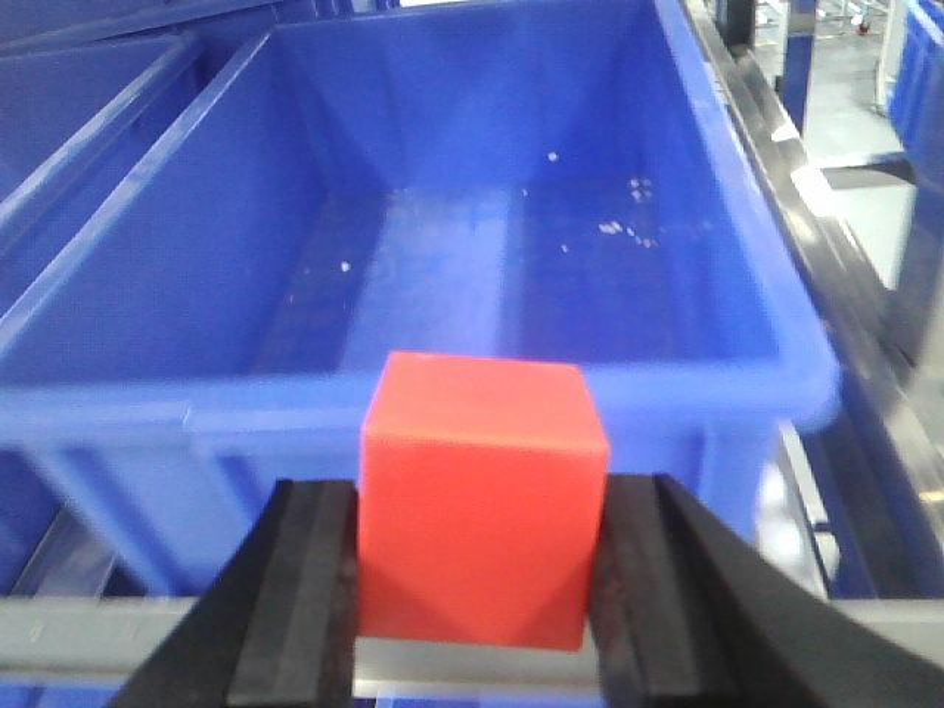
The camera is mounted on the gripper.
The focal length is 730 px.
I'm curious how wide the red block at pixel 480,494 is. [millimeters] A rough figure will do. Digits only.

33

